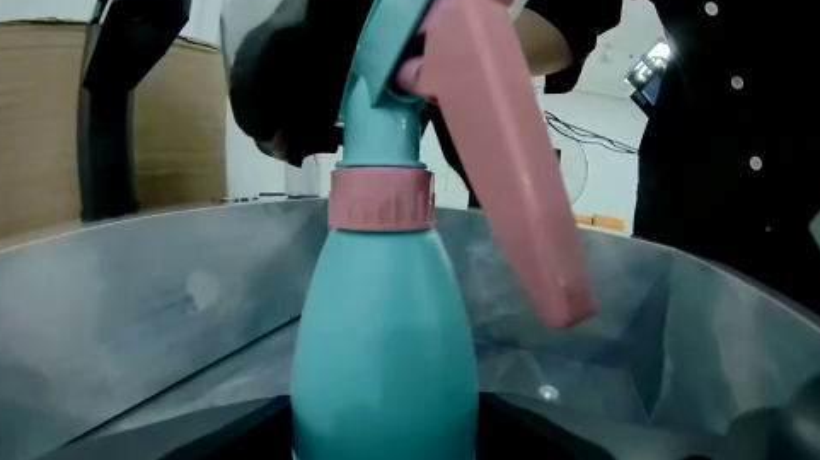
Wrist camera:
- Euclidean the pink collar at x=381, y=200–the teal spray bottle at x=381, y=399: 5 cm
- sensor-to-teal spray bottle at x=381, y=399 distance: 6 cm
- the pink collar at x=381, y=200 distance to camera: 6 cm
